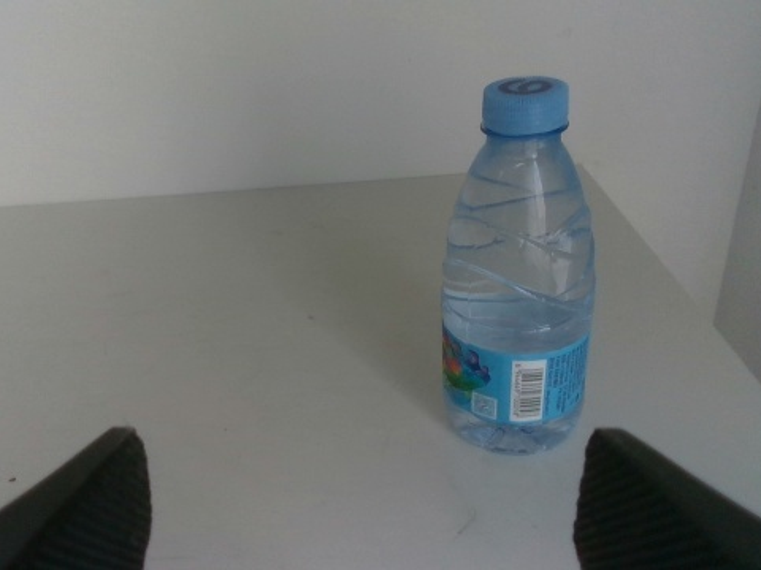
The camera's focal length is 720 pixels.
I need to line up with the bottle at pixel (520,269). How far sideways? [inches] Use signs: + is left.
-2.8

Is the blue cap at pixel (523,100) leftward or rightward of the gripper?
right

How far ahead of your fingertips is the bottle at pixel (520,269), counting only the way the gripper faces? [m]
0.179

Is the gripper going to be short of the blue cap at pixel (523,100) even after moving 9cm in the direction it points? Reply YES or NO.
YES

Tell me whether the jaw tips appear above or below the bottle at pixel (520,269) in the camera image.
below

